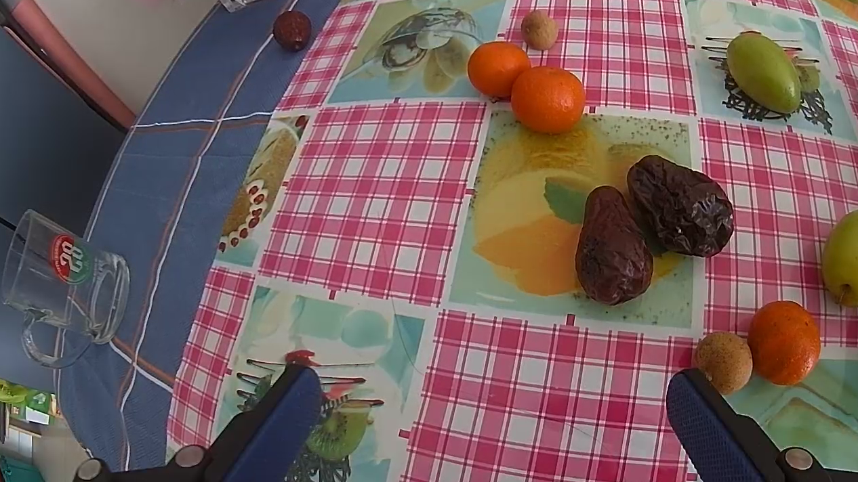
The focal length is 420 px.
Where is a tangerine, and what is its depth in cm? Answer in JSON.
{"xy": [782, 338], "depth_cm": 13.3}
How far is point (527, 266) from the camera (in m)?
0.20
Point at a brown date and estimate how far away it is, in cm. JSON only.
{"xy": [613, 265], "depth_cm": 15.8}
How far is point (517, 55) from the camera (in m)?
0.22
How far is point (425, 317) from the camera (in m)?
0.20
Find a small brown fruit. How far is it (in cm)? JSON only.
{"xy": [722, 354], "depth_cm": 14.2}
